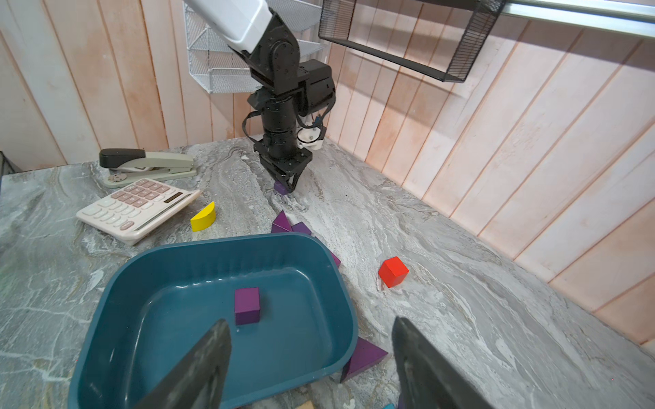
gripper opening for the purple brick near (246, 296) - 1.1 inches
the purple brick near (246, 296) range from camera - 11.2 inches
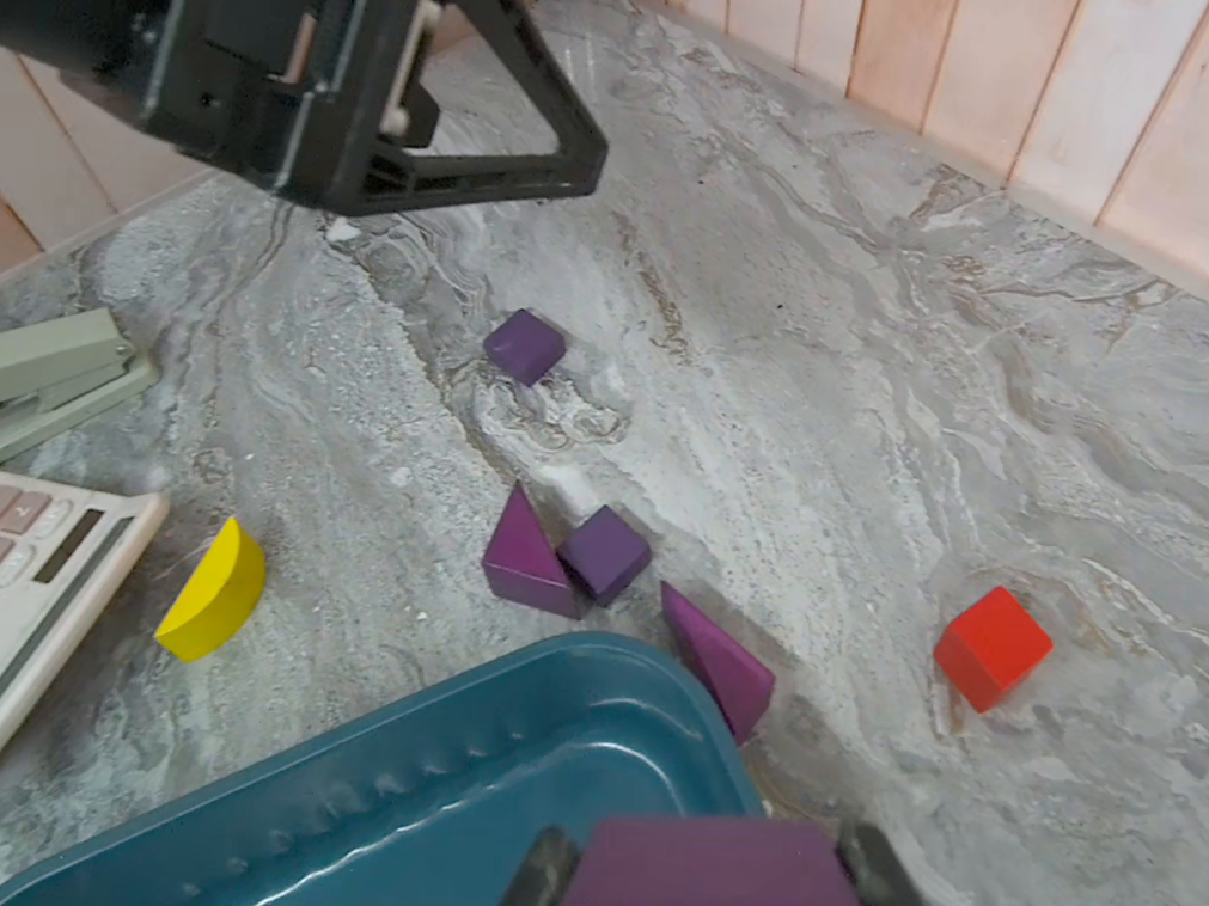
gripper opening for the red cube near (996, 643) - 1.6 inches
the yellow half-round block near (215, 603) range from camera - 13.1 inches
